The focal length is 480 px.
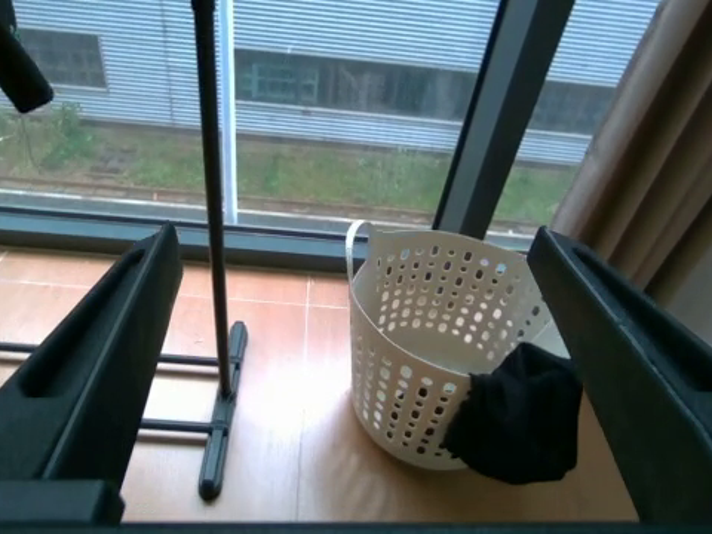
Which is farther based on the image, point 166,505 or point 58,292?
point 58,292

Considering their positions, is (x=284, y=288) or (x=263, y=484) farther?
(x=284, y=288)

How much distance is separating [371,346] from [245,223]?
0.736m

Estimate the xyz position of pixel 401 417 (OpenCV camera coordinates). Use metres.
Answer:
(0.080, 0.272, 0.872)

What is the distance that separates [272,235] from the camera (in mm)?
1430

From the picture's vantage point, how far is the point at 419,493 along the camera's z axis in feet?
2.897

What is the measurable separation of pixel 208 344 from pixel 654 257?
43.09 inches

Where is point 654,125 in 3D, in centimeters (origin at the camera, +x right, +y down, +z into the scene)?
(62.7, -29.8, 104.8)

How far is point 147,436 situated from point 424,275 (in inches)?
26.42

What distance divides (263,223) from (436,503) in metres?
0.905

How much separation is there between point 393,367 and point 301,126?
75.7 centimetres

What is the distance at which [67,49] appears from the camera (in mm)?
1198

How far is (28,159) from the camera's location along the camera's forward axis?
4.300 ft

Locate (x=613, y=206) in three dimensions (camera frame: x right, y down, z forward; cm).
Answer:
(58.5, -13.7, 113.4)

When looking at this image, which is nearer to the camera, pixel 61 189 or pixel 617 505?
pixel 617 505

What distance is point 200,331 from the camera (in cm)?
114.4

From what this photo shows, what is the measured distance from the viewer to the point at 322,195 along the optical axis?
1.398 meters

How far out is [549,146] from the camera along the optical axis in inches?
51.84

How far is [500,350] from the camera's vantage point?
3.560ft

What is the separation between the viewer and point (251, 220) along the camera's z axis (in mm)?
1432

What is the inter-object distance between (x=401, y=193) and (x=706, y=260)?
0.740m
